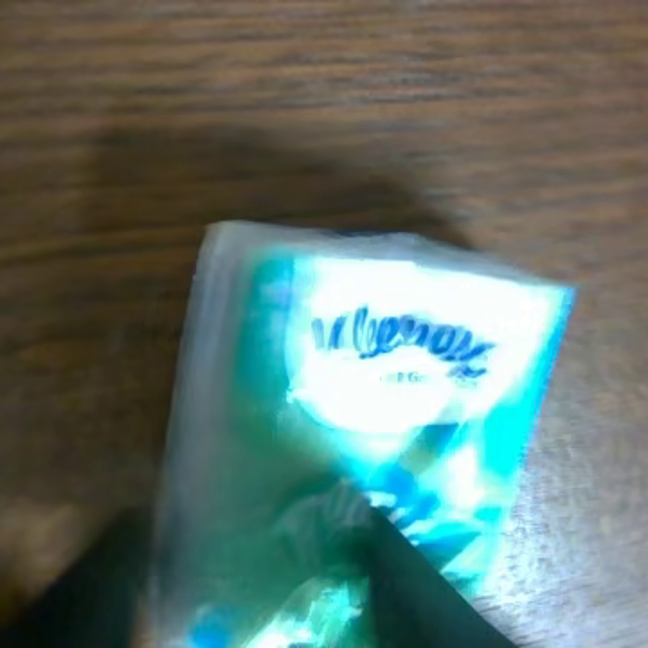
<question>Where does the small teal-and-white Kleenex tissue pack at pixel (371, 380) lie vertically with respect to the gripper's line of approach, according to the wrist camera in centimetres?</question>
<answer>Move 3.2 centimeters up.</answer>
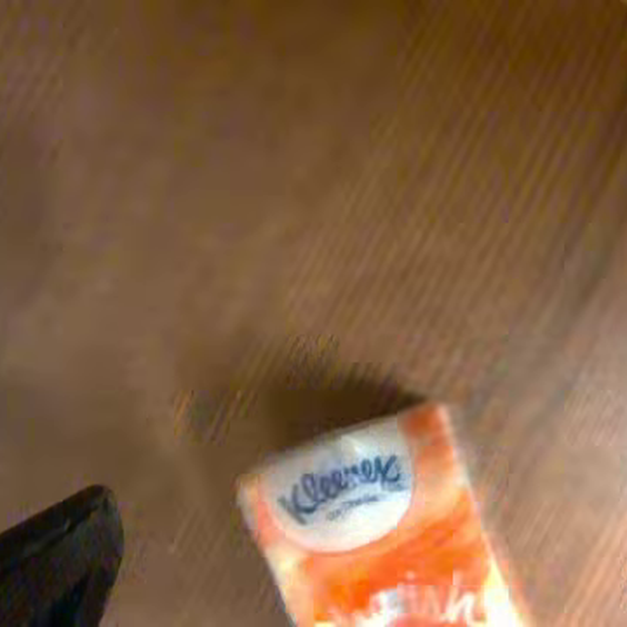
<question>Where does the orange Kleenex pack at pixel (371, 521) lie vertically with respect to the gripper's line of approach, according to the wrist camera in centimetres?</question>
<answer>Move 4.6 centimeters down.</answer>
